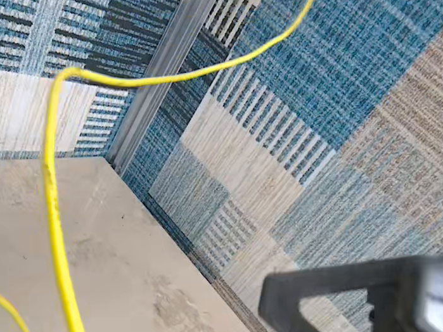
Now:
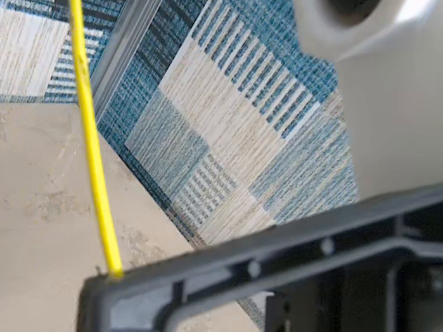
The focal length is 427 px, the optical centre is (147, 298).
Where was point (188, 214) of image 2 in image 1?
[210, 257]
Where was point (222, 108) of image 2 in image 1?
[241, 157]
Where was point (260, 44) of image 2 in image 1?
[275, 98]
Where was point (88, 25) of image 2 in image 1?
[114, 86]
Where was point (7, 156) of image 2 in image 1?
[39, 207]
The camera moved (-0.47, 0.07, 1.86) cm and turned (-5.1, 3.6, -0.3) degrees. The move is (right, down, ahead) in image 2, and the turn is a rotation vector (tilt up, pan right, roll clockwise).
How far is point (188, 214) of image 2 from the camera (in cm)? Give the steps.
In image 1: (210, 257)
Lens distortion: small, but non-square pixels can throw off triangulation
Depth by eye ≈ 72.2 cm
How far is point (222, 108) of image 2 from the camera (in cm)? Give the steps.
In image 1: (241, 157)
Lens distortion: small, but non-square pixels can throw off triangulation
Depth by eye ≈ 63.5 cm
